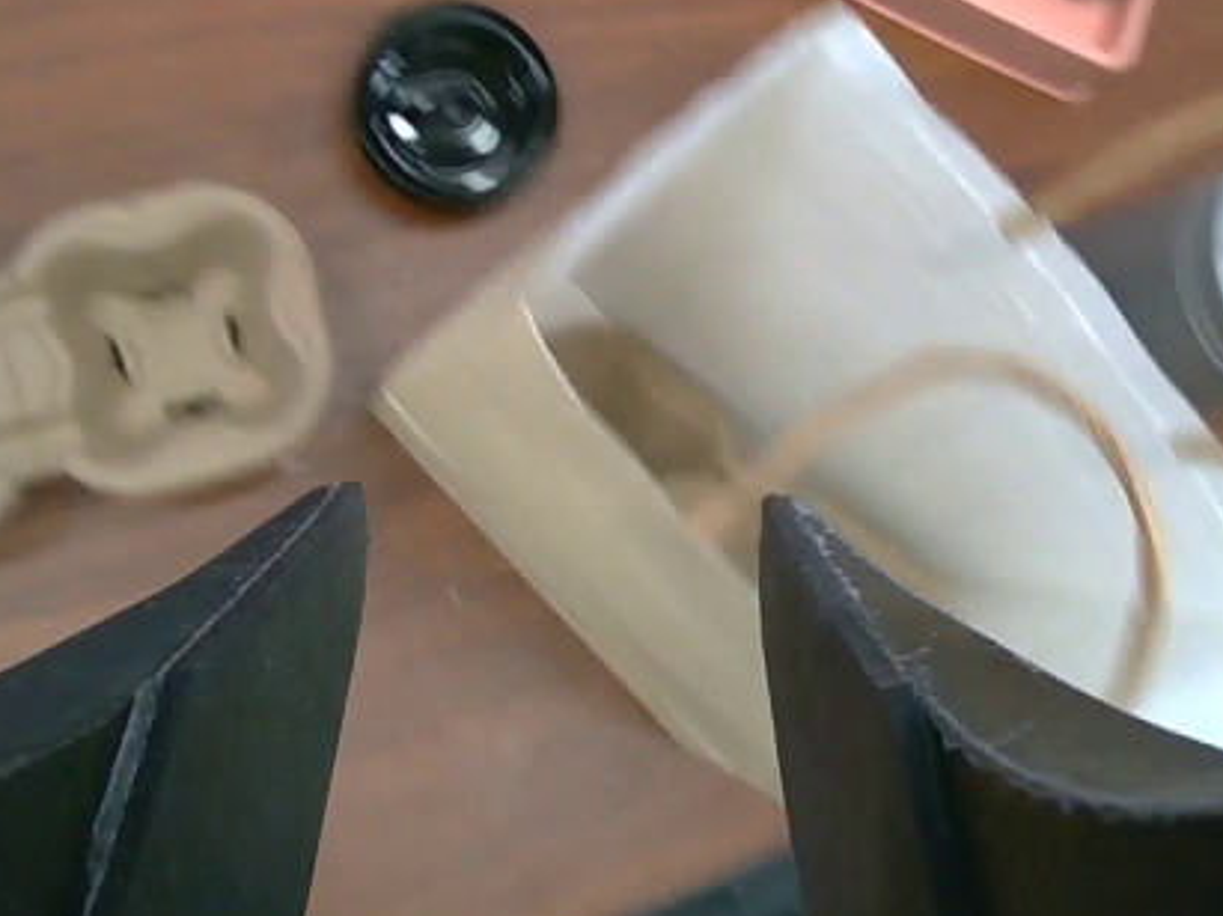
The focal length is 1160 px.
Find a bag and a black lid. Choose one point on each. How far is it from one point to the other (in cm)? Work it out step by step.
Bag: at (813, 301), depth ≈ 38.8 cm
Black lid: at (456, 99), depth ≈ 51.1 cm
Gap across the image ≈ 16.5 cm
Depth gap = 51.1 − 38.8 = 12.3 cm
Total distance = √(gap across the image² + depth gap²) = √(16.5² + 12.3²) = 20.6 cm
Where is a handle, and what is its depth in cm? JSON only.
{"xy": [917, 373], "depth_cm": 36.6}
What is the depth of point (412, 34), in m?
0.493
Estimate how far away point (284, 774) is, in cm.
11.1
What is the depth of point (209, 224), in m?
0.436
